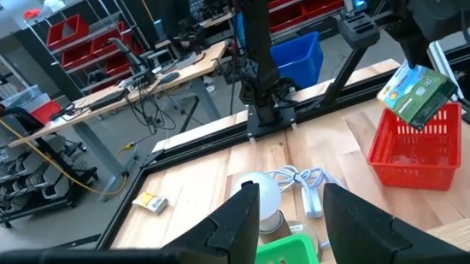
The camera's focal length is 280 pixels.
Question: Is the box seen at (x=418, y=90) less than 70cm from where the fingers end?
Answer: yes

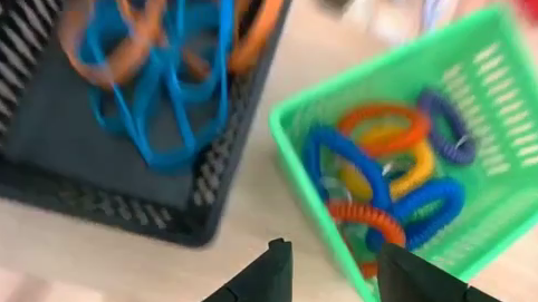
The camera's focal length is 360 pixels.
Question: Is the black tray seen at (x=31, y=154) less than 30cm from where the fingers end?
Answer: yes

